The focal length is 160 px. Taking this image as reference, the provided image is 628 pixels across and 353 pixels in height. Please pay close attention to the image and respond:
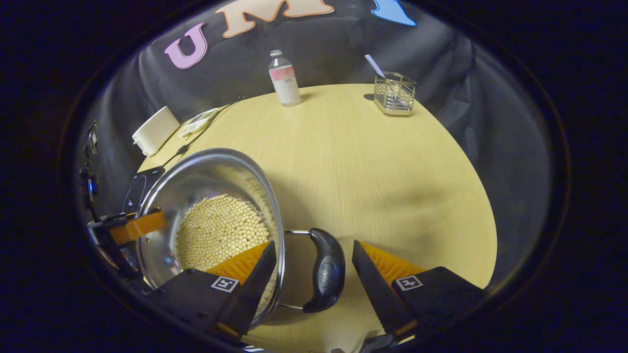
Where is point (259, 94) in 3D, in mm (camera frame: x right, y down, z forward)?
(-216, -387, 502)

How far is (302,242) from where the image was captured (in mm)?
173

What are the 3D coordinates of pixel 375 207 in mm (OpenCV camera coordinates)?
(78, 38, 190)

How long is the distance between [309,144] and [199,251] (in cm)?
27.5

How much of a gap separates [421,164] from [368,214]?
0.14m

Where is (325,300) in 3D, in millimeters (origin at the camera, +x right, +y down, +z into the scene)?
(8, 104, 87)

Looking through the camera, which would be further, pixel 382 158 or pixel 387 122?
pixel 387 122

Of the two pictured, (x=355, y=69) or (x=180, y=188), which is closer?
(x=180, y=188)

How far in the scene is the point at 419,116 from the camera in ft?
0.99

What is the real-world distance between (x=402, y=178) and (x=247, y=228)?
0.758ft

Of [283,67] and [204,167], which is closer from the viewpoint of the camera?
[204,167]

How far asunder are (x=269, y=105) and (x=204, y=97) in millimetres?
387

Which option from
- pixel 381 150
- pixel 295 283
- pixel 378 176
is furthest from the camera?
pixel 381 150

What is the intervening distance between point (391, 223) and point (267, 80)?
619 mm

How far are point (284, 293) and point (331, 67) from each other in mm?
662

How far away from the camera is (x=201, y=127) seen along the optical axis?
15.73 inches

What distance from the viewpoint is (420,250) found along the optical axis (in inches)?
5.68

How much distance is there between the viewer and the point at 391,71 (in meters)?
0.39

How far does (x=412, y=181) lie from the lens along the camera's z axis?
203 mm

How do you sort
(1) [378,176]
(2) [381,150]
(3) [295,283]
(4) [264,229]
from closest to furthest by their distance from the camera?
(3) [295,283] < (4) [264,229] < (1) [378,176] < (2) [381,150]

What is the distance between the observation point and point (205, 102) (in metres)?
0.49

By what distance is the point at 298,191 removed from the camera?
218mm

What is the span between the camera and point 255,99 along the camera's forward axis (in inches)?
18.38
